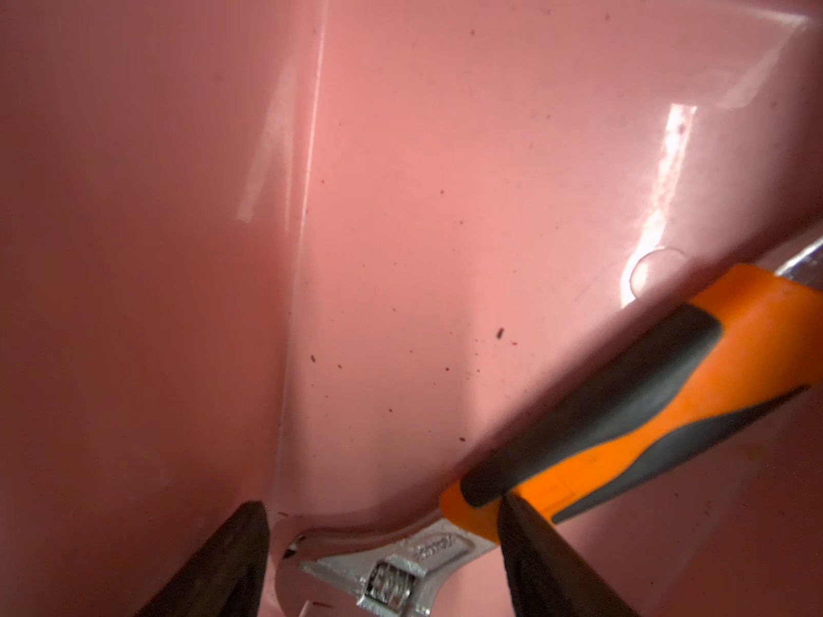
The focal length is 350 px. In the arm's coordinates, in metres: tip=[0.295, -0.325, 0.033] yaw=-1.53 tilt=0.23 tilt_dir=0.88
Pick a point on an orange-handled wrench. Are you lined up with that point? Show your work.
Orange-handled wrench: pixel (645, 384)
Going straight down, the gripper lands at: (394, 472)
Offset right in the picture ≈ 0.059 m
Offset up in the picture ≈ 0.041 m
Picture right, in the arm's axes = (cos(yaw), sin(yaw)) = (cos(-1.53), sin(-1.53)) = (0.041, -0.999)
Picture up, in the arm's axes = (-sin(yaw), cos(yaw)) = (0.999, 0.041)
Move = offset right × picture right + offset up × picture up = 0.059 × (0.041, -0.999) + 0.041 × (0.999, 0.041) = (0.043, -0.057) m
Goal = tip + move = (0.295, -0.325) + (0.043, -0.057) = (0.338, -0.382) m
Length of the move = √(0.043² + (-0.057)²) = 0.071 m
Lined up (within 0.02 m)? 0.071 ≥ 0.02, so no
